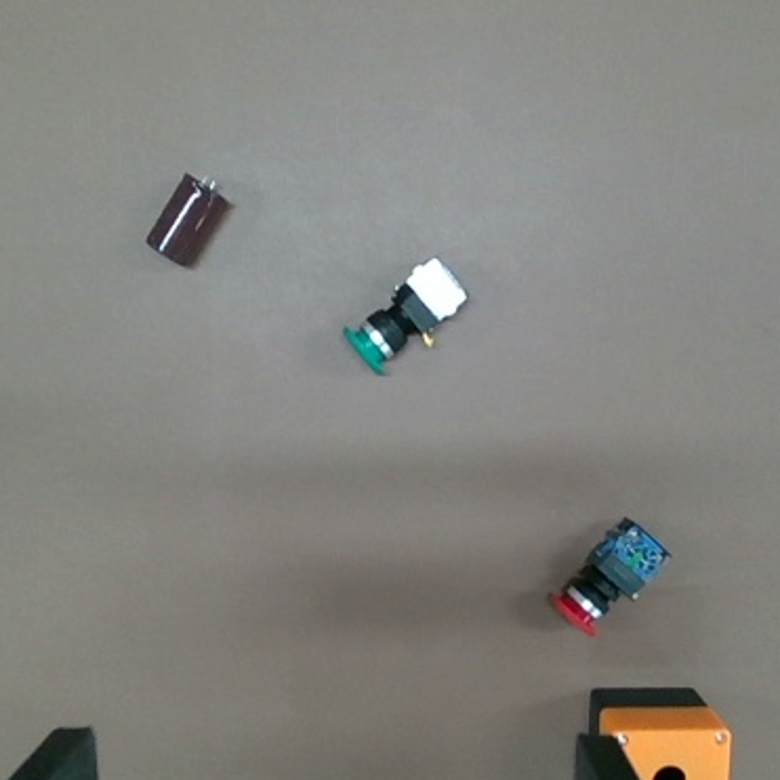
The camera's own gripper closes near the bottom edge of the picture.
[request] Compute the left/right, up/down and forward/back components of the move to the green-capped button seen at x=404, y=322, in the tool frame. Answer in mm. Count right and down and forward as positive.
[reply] [20, -102, 368]
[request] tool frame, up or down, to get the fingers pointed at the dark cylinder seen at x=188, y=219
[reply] up
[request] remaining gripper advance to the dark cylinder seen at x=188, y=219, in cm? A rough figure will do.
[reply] 37
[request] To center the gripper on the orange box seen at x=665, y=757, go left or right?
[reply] right
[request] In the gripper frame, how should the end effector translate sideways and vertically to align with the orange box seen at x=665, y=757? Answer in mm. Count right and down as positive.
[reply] [187, 175]
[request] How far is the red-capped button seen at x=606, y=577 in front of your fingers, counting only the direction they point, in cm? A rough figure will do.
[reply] 37
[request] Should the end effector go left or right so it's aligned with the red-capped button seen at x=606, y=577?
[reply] right
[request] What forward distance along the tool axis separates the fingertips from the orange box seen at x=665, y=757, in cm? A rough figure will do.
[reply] 34
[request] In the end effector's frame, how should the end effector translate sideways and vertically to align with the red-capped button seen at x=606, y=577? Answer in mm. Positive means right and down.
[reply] [154, 65]
